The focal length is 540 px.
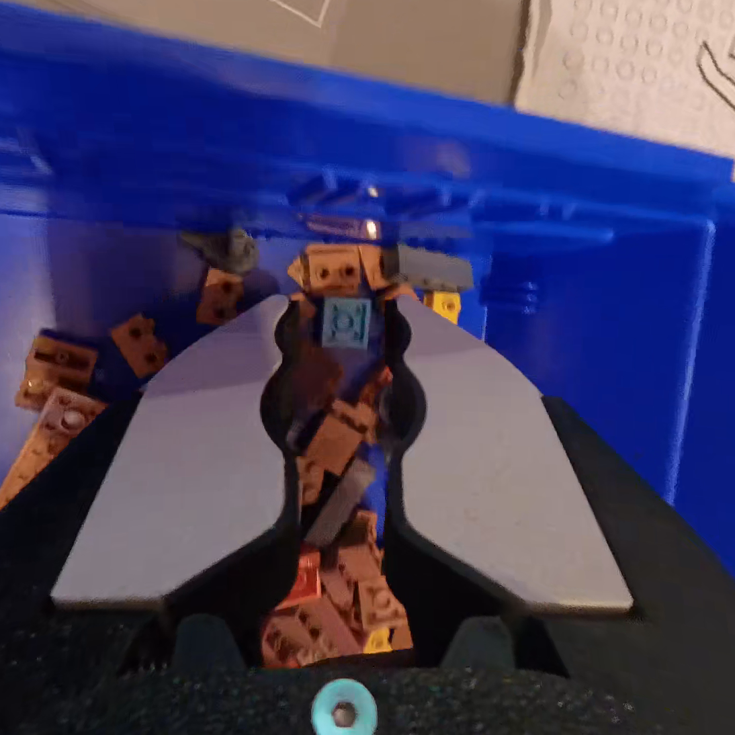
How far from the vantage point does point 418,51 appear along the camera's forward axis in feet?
0.561

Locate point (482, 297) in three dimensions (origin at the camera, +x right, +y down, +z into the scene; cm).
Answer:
(4.1, -2.6, 19.5)

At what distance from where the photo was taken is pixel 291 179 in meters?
0.098

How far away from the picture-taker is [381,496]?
197mm

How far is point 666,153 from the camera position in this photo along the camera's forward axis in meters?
0.089

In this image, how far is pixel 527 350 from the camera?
0.600 feet

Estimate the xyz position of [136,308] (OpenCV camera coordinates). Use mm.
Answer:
(-67, -17, 152)

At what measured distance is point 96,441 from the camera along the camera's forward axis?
0.271 ft

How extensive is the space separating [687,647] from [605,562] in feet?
0.038

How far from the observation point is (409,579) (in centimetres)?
7.5

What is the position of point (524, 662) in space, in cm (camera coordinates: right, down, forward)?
(1.8, 3.5, 6.7)

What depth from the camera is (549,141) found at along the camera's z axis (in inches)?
3.16

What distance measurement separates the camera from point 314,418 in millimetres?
181
